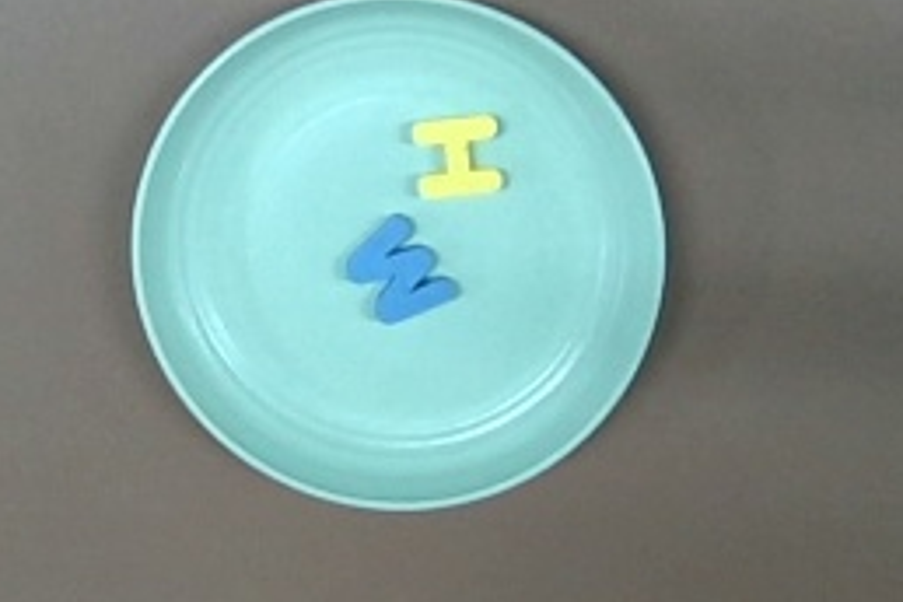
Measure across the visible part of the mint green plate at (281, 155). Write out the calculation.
Actual span ≈ 19.9 cm
Edge pixels: (134, 252), (663, 252)
Span in pixels = 663 − 134 = 529 px
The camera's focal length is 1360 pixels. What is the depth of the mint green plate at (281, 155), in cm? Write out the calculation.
Depth = focal length × actual span / span in pixels = 1360 × 19.9 / 529 = 51.2 cm
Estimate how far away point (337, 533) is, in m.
0.559
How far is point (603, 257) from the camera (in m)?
0.516
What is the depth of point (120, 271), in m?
0.543
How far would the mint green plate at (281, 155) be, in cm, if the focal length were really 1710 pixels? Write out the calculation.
Depth = focal length × actual span / span in pixels = 1710 × 19.9 / 529 = 64.3 cm
